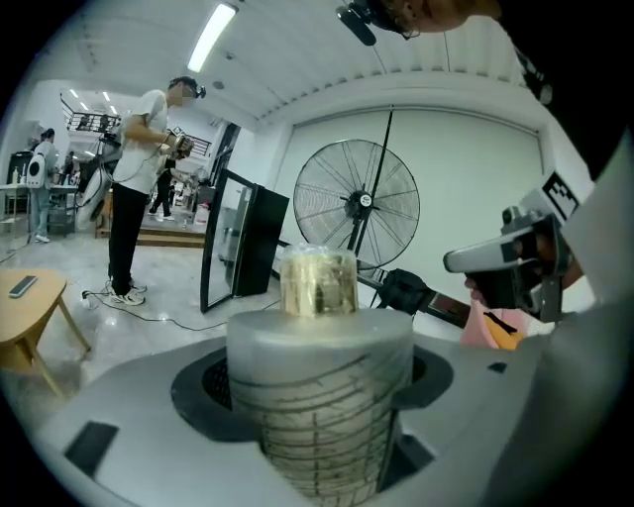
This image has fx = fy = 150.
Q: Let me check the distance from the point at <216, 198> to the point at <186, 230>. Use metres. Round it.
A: It comes to 2.4 m.
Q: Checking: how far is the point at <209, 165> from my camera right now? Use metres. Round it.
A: About 5.7 m from the camera.
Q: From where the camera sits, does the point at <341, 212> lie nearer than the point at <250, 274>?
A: yes
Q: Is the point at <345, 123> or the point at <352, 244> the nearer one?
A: Closer: the point at <352, 244>
